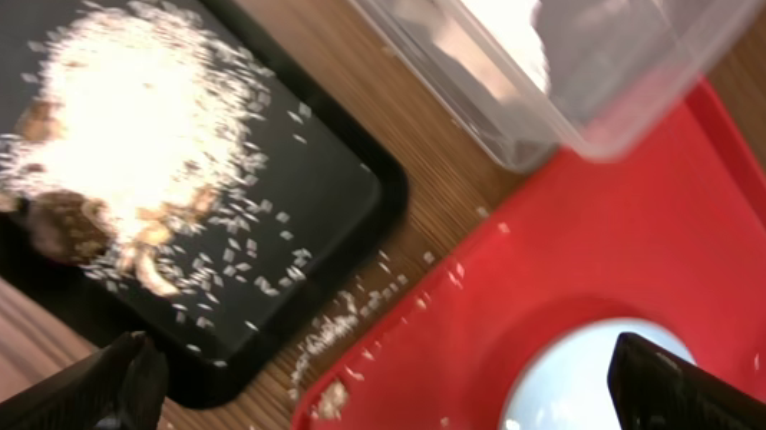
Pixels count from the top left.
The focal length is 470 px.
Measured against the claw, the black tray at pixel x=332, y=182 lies left.
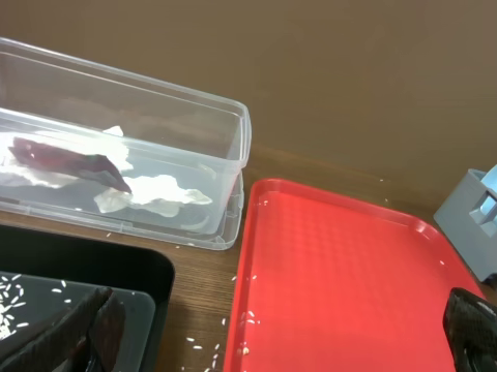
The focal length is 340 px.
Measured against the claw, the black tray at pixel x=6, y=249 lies left.
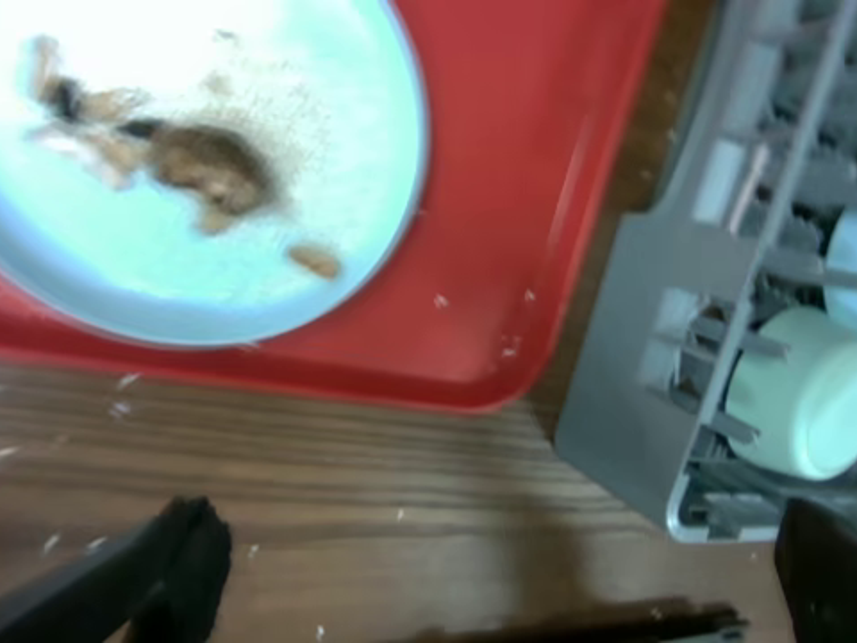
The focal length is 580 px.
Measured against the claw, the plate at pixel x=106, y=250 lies left.
